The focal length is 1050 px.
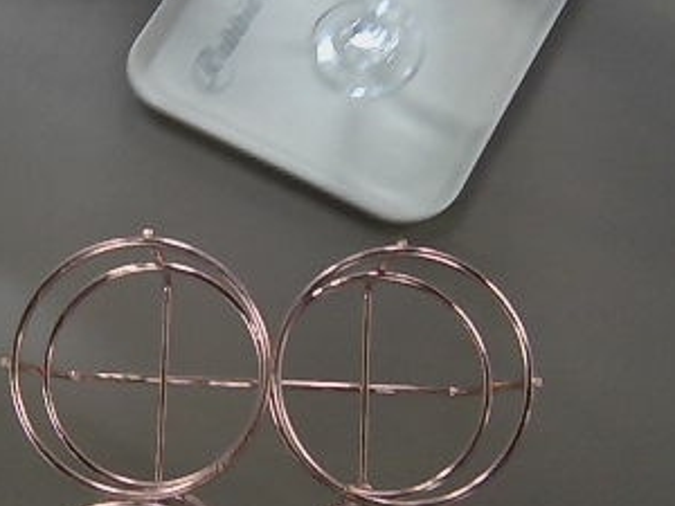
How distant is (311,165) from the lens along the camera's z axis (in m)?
0.680

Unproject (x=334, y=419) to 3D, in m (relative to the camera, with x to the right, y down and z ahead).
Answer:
(-0.002, 0.097, 0.610)

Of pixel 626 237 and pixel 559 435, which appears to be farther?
pixel 626 237

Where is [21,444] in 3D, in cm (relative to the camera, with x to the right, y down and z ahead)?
(-18.4, 11.1, 59.1)

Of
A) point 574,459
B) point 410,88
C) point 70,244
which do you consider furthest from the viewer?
point 410,88

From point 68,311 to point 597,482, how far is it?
1.060ft

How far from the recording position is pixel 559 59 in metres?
0.726

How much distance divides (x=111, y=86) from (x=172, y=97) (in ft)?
0.139

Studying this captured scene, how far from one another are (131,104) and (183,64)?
0.046 m

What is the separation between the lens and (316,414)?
2.005 ft

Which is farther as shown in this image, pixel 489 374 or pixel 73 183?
pixel 73 183

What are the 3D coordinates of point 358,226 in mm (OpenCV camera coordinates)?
(13, -17, 665)

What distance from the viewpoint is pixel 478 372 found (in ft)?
2.064

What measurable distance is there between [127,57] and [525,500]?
1.266ft

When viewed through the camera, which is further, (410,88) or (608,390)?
(410,88)

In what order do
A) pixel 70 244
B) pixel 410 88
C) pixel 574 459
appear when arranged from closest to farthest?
pixel 574 459 < pixel 70 244 < pixel 410 88

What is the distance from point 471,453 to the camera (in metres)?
0.600

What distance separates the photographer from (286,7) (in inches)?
28.86

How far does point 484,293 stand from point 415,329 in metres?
0.050

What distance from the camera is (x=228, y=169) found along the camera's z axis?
0.677 m

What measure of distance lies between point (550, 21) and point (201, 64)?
23.9 cm

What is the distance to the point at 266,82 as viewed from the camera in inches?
27.82

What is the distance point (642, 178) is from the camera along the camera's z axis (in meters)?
0.690
